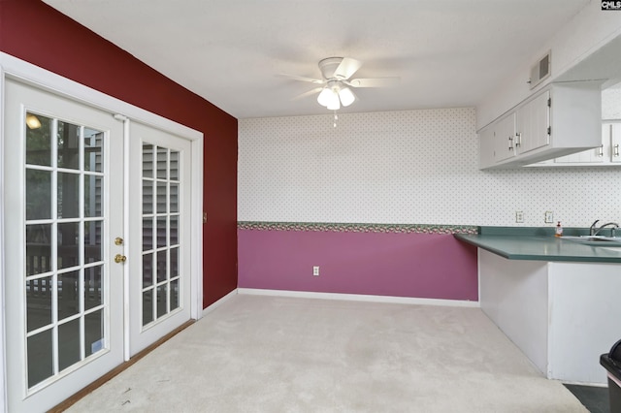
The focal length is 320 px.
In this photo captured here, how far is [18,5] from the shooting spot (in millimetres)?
1730

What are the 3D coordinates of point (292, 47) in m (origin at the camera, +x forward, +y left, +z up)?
(2.37, 0.13, 1.17)

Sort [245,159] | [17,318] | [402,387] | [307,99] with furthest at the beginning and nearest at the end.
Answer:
[245,159]
[307,99]
[402,387]
[17,318]

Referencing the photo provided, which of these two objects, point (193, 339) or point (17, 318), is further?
point (193, 339)

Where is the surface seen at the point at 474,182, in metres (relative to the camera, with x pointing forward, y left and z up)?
(3.88, -1.97, 0.29)

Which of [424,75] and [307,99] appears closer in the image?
[424,75]

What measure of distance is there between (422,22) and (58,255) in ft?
8.86

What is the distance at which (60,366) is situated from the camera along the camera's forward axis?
6.70ft

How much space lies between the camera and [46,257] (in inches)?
75.9

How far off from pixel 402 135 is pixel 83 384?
3.86m

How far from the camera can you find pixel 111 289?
2.39 m

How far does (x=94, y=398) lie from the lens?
2062mm

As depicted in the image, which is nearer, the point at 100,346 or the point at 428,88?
the point at 100,346

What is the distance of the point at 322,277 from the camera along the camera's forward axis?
4242 millimetres

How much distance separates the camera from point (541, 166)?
11.3ft

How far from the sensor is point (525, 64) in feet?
8.60

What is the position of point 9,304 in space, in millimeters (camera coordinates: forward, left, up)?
(1718, 1602, -524)

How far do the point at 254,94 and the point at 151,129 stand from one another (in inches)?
44.6

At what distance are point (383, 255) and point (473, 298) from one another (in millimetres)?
1163

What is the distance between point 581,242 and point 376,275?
209 cm

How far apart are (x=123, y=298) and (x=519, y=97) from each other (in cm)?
364

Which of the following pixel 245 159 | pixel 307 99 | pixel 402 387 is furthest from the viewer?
pixel 245 159

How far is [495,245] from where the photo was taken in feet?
9.21
